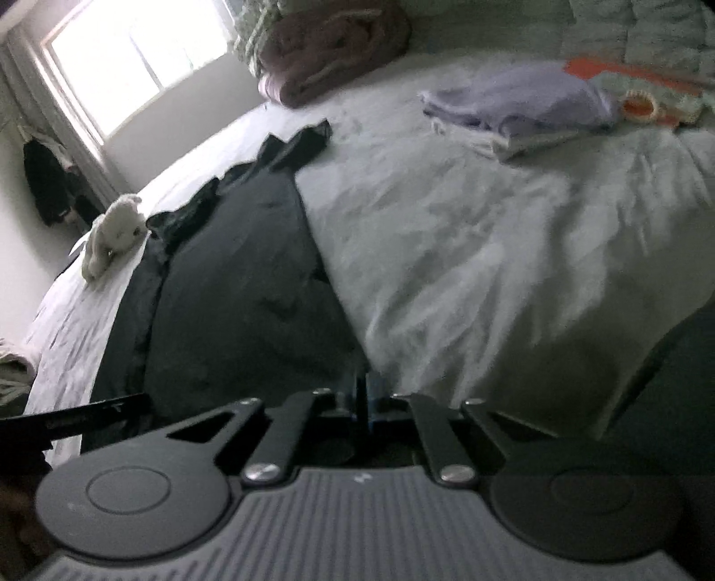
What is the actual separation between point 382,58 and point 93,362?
3.684 feet

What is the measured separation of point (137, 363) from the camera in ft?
0.957

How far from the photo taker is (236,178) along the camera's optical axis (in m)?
0.590

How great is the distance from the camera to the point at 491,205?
0.769ft

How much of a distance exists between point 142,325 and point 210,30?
103.73 inches

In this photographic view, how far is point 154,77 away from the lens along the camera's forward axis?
178.1cm

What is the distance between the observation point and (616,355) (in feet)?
0.419

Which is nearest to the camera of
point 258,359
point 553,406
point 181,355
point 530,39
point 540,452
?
point 540,452

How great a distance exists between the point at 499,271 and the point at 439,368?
0.071m

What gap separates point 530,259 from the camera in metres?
0.182

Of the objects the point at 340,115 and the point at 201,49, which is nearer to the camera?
the point at 340,115

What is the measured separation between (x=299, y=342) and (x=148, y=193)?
1.323m

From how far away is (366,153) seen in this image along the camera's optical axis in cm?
40.2

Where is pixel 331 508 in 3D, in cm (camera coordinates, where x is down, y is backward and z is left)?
(3.5, -4.7, 0.5)

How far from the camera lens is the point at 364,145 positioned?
429 millimetres

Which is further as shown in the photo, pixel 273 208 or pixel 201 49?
pixel 201 49

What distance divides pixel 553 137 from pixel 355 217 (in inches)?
8.11

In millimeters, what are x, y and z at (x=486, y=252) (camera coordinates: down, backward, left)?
(-28, -204, -81)

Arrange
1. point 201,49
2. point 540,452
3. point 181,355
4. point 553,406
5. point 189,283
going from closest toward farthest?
point 540,452, point 553,406, point 181,355, point 189,283, point 201,49

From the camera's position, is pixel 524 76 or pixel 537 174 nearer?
pixel 537 174

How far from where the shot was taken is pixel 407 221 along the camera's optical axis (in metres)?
0.264

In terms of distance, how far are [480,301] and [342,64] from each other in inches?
40.15

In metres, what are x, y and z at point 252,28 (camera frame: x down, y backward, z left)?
(-1.037, -0.925, 0.421)
